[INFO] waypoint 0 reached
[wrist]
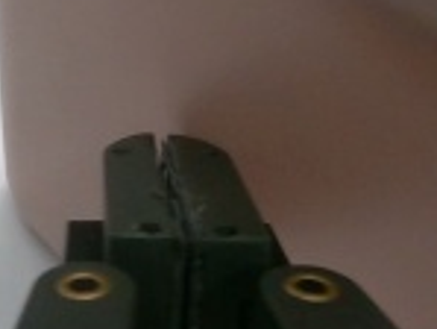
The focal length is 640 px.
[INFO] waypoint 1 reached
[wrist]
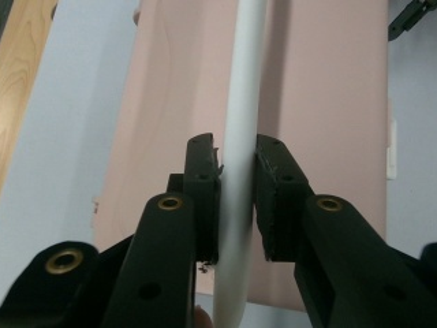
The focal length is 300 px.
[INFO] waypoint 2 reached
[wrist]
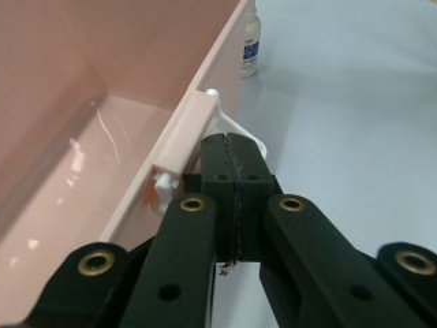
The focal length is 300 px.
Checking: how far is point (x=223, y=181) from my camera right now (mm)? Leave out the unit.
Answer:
82
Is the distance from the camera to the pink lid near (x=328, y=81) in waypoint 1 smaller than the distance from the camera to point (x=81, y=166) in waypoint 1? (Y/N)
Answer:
Y.
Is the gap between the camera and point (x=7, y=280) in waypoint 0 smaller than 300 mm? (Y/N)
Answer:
Y.
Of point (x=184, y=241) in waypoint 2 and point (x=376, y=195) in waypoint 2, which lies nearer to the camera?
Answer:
point (x=184, y=241) in waypoint 2
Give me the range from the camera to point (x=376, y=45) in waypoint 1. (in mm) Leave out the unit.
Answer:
164
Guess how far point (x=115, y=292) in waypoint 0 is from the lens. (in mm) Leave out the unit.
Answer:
73
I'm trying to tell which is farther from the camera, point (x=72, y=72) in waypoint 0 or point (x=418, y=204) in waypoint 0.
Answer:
point (x=72, y=72) in waypoint 0
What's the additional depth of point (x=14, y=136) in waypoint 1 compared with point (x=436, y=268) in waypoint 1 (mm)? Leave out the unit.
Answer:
304
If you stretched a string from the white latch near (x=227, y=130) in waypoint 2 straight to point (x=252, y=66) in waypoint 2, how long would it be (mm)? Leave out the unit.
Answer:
193
